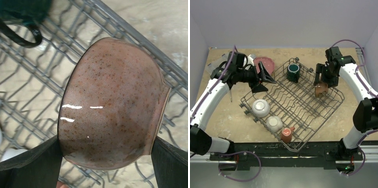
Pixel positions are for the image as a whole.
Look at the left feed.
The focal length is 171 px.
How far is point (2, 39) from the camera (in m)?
0.295
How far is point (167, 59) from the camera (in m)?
0.249
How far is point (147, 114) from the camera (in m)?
0.119
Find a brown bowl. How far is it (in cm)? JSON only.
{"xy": [113, 106], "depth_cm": 11.3}
